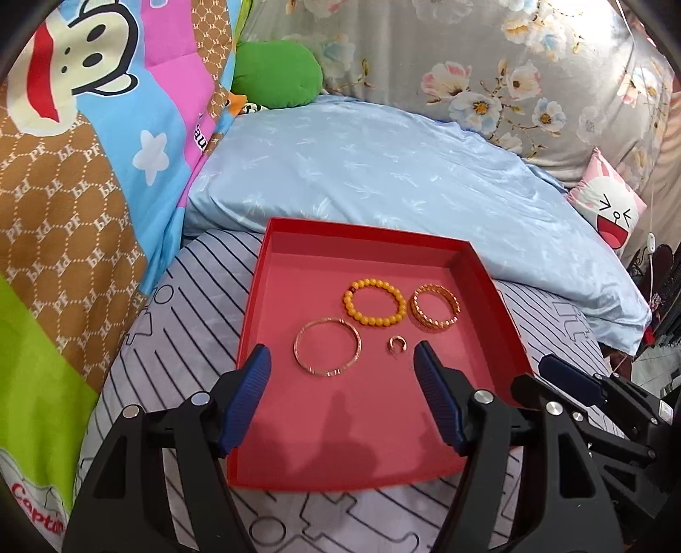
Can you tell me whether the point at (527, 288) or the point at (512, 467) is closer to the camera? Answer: the point at (512, 467)
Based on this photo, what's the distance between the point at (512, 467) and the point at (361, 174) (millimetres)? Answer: approximately 434mm
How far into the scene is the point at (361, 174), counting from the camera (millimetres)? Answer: approximately 394mm
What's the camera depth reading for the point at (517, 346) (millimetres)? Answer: approximately 199mm
